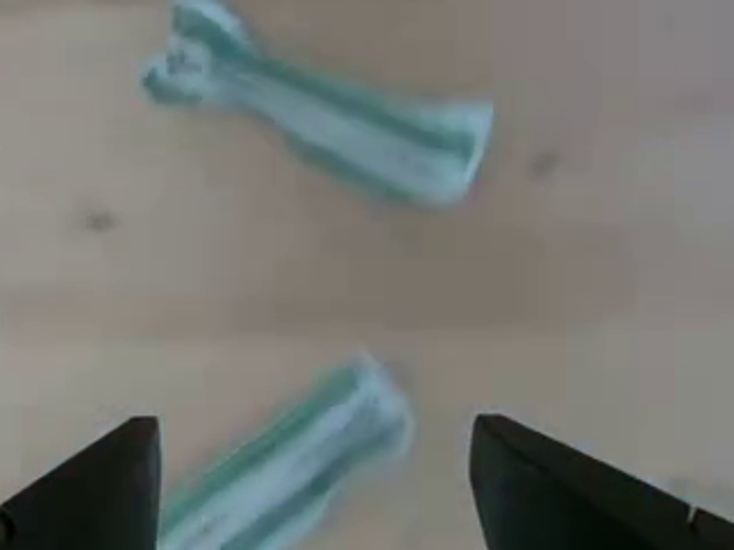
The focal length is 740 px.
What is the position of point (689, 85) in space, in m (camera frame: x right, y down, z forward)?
(0.071, -0.042, 0.181)

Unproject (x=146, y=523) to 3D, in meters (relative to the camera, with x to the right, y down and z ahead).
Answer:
(-0.028, 0.032, 0.090)

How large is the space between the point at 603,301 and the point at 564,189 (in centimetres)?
2.8

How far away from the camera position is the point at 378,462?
191 mm

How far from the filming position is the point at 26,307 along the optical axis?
18.5 centimetres

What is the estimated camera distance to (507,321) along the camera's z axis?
187mm

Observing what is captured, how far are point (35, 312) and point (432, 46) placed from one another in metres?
0.12

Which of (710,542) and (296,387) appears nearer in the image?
(710,542)

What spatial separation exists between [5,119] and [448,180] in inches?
4.44

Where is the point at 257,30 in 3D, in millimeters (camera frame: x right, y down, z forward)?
(-27, -59, 177)

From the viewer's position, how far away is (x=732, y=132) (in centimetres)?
18.2

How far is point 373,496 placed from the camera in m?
0.19

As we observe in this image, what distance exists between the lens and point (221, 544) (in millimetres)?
190

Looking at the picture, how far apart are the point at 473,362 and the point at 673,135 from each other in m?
0.07

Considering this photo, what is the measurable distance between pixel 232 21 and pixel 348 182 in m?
0.05

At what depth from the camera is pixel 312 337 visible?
0.19m

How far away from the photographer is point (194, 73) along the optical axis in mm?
173

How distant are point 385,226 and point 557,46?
0.183ft

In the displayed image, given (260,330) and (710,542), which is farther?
(260,330)

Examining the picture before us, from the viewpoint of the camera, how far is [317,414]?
0.19m

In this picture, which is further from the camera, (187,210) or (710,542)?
(187,210)
